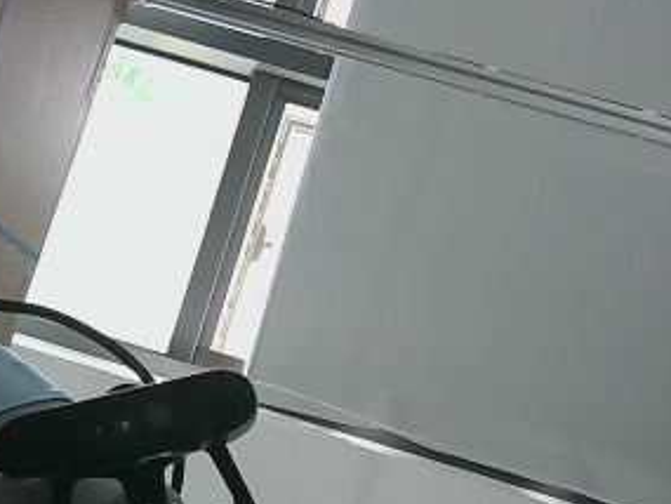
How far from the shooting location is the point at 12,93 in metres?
1.104

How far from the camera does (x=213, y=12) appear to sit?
143.8 cm

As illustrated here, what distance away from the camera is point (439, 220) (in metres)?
2.581

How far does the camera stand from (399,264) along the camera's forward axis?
2560 millimetres

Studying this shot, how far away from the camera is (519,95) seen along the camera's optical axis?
1462mm

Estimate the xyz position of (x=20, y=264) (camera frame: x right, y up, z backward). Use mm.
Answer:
(-378, -15, -1290)

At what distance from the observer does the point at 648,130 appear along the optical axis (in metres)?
1.445

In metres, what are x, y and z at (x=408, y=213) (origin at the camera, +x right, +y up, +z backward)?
(0.170, 0.090, -2.580)

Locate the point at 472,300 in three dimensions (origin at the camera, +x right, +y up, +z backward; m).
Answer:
(0.315, -0.113, -2.555)

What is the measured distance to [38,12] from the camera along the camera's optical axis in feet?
3.629

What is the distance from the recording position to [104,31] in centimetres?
136.2

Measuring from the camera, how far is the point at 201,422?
17.32 inches
